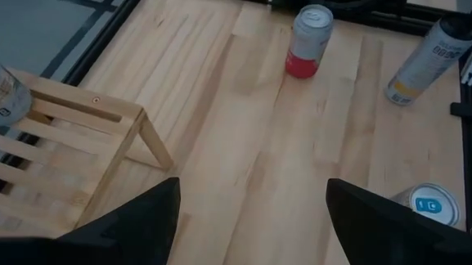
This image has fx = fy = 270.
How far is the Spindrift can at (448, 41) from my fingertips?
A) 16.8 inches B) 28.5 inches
A
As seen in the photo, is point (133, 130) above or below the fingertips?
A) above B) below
A
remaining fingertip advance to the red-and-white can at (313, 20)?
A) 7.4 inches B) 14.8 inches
B
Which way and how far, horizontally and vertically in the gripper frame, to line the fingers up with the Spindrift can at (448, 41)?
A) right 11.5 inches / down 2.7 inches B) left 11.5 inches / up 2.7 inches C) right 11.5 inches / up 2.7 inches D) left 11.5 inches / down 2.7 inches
C
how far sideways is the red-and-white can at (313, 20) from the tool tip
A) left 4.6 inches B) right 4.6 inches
B
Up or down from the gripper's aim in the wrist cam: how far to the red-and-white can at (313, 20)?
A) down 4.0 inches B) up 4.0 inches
B
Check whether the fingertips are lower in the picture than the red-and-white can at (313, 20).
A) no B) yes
B
